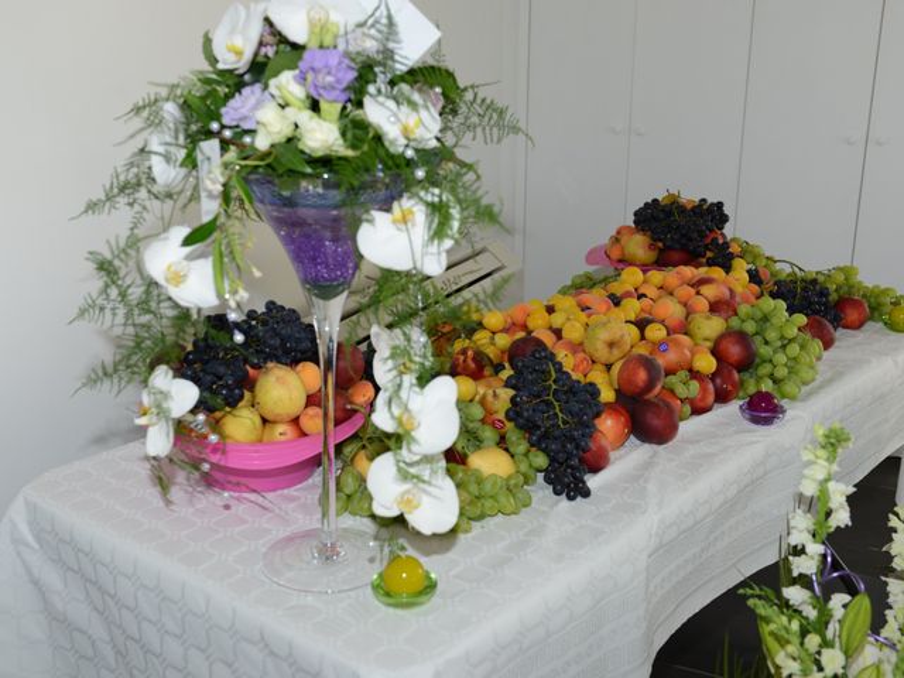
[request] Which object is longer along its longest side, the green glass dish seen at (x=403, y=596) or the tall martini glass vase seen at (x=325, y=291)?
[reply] the tall martini glass vase
